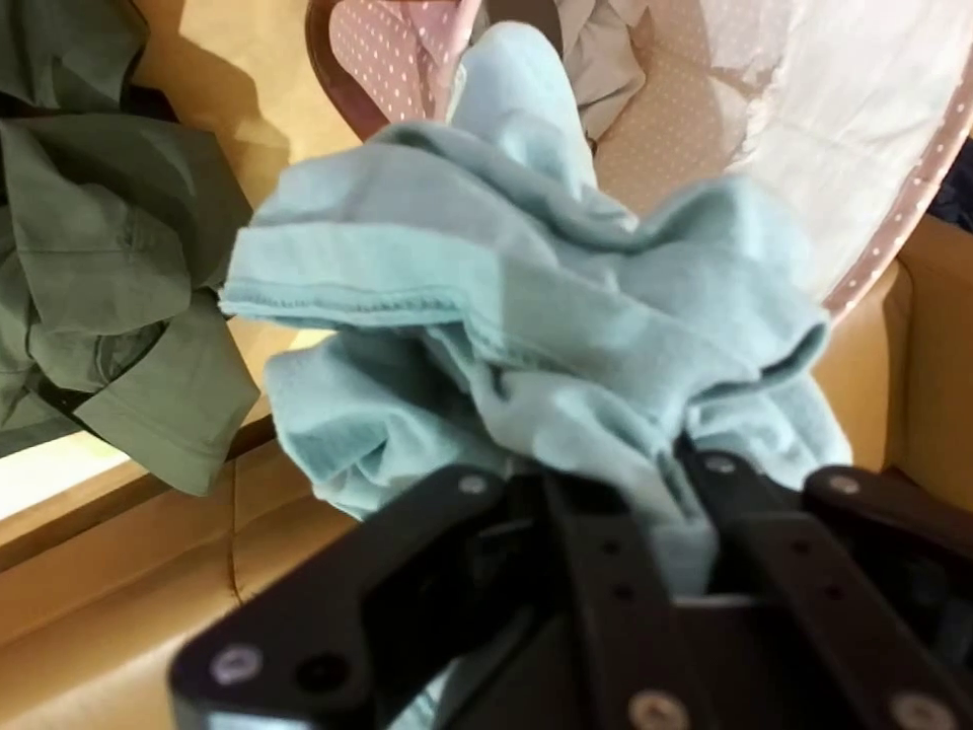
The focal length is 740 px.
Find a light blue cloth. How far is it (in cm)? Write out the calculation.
Position in the image: (567, 331)
Opposite edges: (366, 144), (715, 537)
Size in pixels = √((715 − 366)² + (537 − 144)²) = 526 px
True size ≈ 9.6 cm
Distance = focal length × true size / size in pixels = 740 × 9.6 / 526 = 13.5 cm
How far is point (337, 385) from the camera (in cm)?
14.7
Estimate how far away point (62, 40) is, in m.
0.646
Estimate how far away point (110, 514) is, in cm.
143.1
